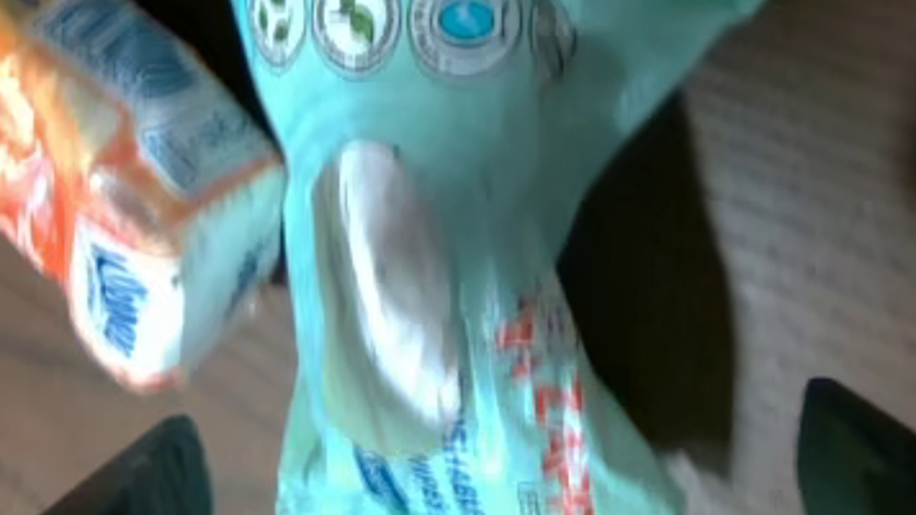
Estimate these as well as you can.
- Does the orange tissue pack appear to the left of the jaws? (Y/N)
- Y
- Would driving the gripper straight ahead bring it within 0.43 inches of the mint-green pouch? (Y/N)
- N
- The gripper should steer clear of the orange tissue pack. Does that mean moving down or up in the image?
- Down
